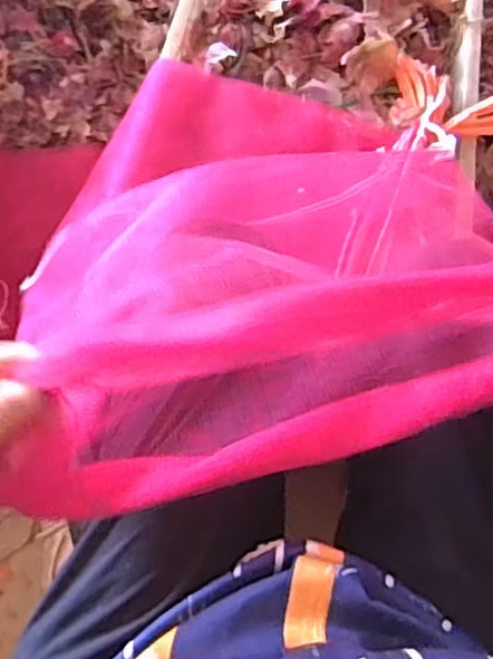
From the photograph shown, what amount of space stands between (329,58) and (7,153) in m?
0.434

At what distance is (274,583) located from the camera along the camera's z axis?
1.551ft

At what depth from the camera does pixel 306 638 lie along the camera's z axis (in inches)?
17.85

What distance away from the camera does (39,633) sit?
53.9 centimetres

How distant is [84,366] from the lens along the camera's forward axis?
1.286 ft

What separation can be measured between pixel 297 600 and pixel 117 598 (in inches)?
4.73

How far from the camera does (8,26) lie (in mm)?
848

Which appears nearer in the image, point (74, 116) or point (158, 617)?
point (158, 617)

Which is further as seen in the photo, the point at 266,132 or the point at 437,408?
the point at 266,132

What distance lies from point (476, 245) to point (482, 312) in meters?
0.085

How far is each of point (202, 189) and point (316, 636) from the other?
31.0cm

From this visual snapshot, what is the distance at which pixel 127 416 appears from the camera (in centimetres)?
50.4

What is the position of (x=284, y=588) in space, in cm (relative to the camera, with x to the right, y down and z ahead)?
(2.5, 15.4, 46.9)

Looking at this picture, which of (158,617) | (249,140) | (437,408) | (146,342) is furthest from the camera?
(249,140)

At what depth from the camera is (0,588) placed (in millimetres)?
850

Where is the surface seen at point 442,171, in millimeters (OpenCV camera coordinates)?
(194, -157, 669)

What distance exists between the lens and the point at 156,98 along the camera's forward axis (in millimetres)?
719

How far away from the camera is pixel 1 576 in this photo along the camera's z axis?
2.798 feet

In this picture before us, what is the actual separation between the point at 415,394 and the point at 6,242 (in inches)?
23.58

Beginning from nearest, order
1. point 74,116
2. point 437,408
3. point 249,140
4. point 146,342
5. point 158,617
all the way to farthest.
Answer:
point 146,342, point 437,408, point 158,617, point 249,140, point 74,116

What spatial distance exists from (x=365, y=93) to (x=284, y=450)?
0.450 meters

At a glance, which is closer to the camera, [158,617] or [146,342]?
[146,342]

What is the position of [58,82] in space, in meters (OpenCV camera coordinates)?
(-0.245, -0.321, 0.872)
